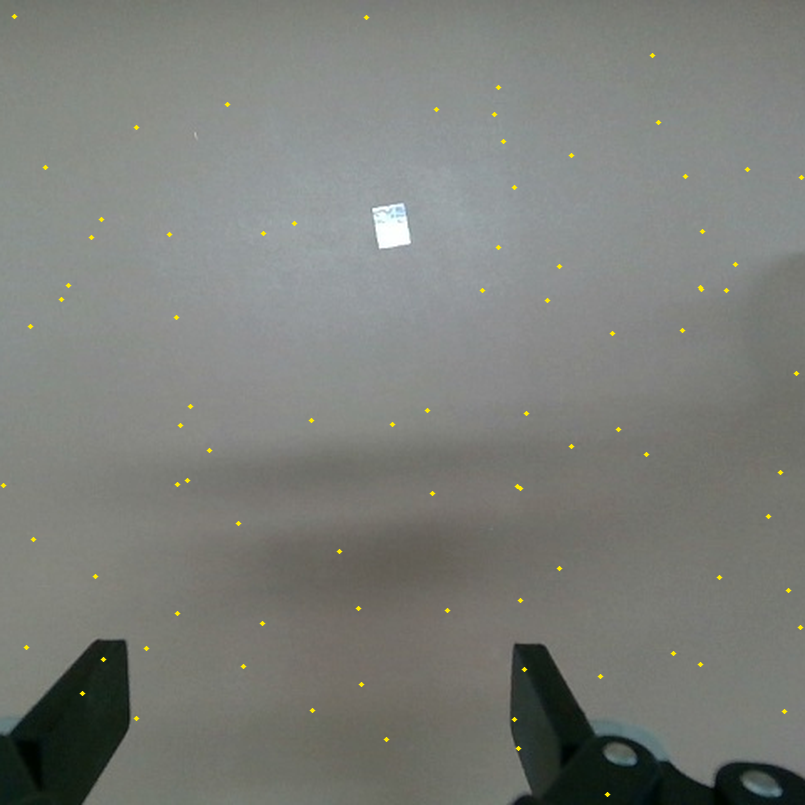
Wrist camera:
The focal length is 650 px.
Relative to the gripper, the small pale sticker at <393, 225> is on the right.
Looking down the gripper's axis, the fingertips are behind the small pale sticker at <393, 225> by 0.340 meters.
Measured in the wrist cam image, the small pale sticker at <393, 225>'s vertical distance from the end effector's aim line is 0.171 meters up.
